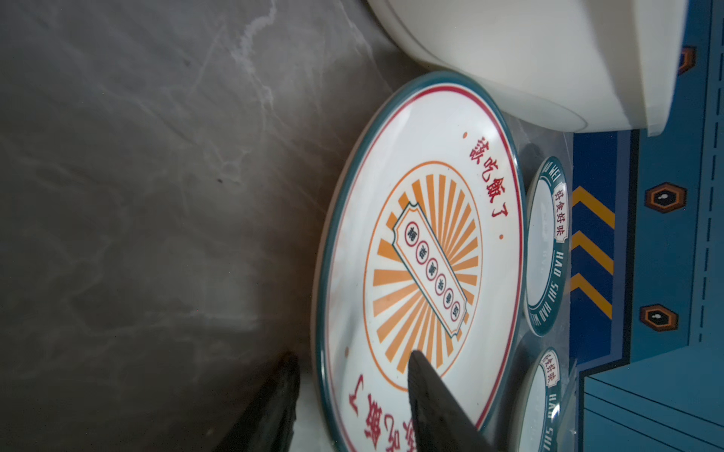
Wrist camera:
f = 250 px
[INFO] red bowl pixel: not in frame
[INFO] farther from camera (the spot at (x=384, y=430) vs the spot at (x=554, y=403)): the spot at (x=554, y=403)
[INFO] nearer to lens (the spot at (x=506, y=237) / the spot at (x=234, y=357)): the spot at (x=234, y=357)
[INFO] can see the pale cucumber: NO
